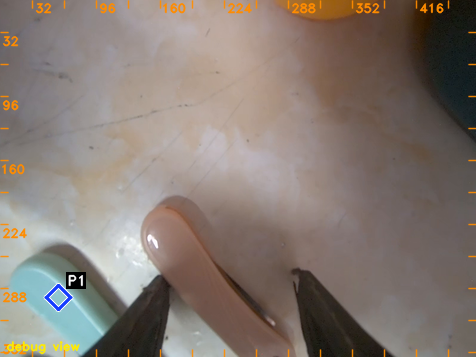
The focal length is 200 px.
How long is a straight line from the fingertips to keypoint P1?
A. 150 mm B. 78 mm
B. 78 mm
